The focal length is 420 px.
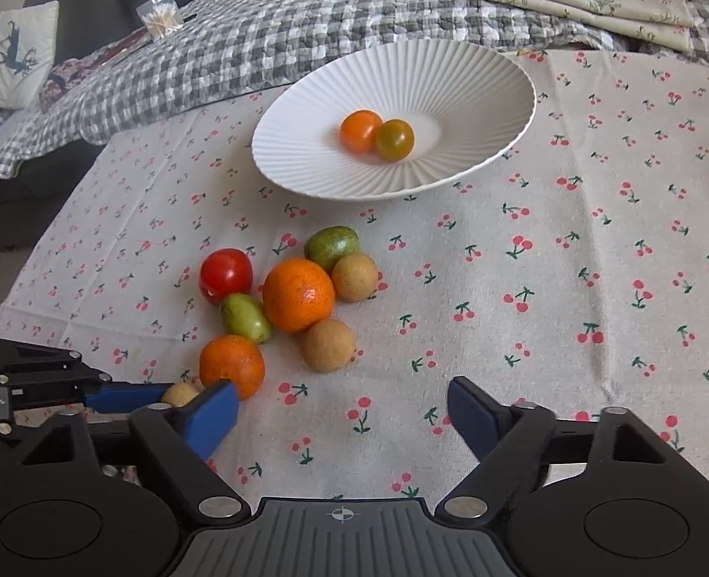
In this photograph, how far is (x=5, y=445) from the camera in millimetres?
129

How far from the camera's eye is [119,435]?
7.8cm

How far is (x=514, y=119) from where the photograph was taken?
24.6cm

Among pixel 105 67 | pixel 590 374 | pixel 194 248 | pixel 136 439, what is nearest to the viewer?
pixel 136 439

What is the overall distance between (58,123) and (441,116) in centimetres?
71.1

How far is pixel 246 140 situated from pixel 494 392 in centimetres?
33.0

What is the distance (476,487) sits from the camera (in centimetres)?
6.2

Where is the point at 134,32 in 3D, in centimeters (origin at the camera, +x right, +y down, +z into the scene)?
(-61.0, -71.4, 89.0)

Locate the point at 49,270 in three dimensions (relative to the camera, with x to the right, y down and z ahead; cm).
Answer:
(-34.4, -2.0, 38.2)

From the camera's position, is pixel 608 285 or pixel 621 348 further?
pixel 608 285

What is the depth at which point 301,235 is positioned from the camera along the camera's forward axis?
0.949ft

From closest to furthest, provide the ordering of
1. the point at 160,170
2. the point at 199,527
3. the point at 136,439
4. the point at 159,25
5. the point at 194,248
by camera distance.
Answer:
the point at 199,527 < the point at 136,439 < the point at 194,248 < the point at 160,170 < the point at 159,25

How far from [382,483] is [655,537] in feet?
0.496

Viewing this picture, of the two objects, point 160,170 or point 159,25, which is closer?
point 160,170

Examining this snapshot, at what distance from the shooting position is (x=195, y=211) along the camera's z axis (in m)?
0.351

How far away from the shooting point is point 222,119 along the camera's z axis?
1.441ft

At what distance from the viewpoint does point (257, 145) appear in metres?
0.300

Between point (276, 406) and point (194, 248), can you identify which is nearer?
point (276, 406)

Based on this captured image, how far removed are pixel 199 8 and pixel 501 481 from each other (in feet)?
3.200

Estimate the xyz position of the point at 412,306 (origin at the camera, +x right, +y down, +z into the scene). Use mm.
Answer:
(32, 10, 230)

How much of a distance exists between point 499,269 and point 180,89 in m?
0.466

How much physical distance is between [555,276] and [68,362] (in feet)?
0.936

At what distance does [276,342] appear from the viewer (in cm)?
24.3
